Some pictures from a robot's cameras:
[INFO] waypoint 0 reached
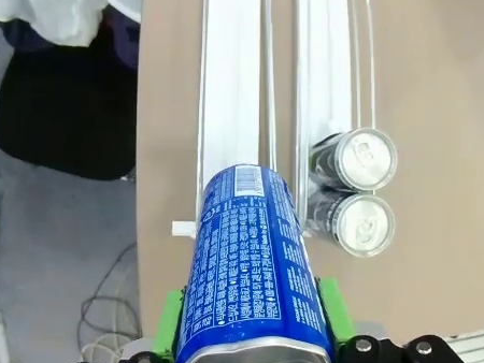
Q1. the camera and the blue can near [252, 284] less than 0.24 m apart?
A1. Yes

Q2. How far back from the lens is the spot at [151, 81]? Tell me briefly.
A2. It's roughly 0.457 m from the lens.

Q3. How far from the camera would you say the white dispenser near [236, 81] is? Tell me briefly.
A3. 0.457 m or so.

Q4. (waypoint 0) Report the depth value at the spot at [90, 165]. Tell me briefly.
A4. That's 0.956 m.

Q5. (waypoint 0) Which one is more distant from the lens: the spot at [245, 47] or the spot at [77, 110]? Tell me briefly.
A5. The spot at [77, 110] is further away.

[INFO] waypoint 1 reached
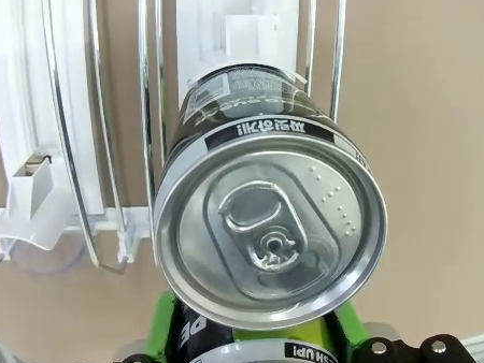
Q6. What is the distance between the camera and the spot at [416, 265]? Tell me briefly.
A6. Around 0.290 m.

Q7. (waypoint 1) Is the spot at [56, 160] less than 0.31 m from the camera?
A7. Yes

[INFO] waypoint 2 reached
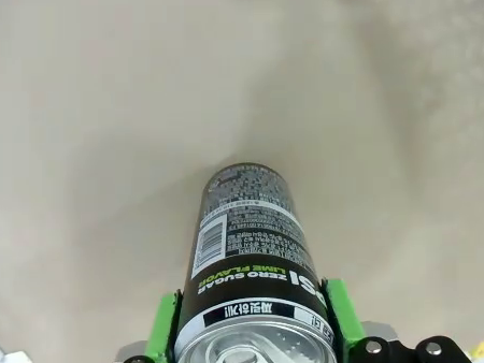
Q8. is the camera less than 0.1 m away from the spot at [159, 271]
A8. No

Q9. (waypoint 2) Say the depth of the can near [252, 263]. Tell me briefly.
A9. I'd say 0.125 m.

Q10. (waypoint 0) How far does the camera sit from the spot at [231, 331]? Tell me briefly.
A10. I'd estimate 0.097 m.

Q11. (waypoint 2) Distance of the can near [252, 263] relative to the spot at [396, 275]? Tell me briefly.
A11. ~0.187 m

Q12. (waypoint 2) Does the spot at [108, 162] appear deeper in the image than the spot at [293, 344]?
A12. Yes

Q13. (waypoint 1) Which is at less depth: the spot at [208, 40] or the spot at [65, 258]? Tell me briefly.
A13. That's the spot at [208, 40].

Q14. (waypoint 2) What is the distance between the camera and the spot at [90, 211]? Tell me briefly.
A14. Approximately 0.263 m.

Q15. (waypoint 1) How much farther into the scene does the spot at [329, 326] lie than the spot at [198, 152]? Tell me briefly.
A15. Roughly 0.032 m.

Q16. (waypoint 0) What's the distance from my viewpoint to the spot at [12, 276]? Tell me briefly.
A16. The camera is 1.318 m from the spot at [12, 276].

